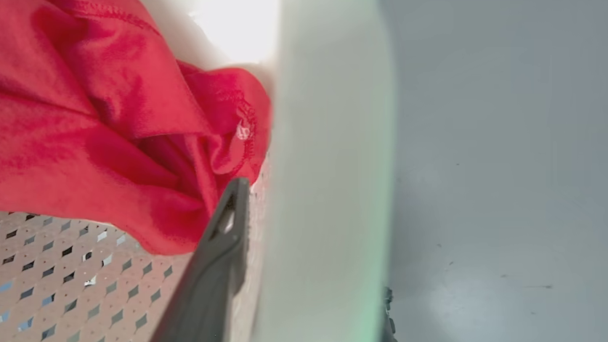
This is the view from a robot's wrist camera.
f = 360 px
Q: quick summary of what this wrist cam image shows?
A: A red cloth lies in a whitish basket with diamond-shaped holes, with a dark gripper finger near it, a blurry pale rim down the middle and a grey surface on the right.
Q: Is the camera closer to the grey floor at pixel (565,126) than to the spot at (200,83)? True or false?
A: False.
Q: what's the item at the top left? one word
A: cloth
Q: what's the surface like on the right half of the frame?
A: plain grey, with a few specks
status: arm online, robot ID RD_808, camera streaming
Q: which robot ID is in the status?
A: RD_808
Q: Depth check: is the spot at (489,194) in front of the spot at (179,45) from the camera's point of view? True or false?
A: False.
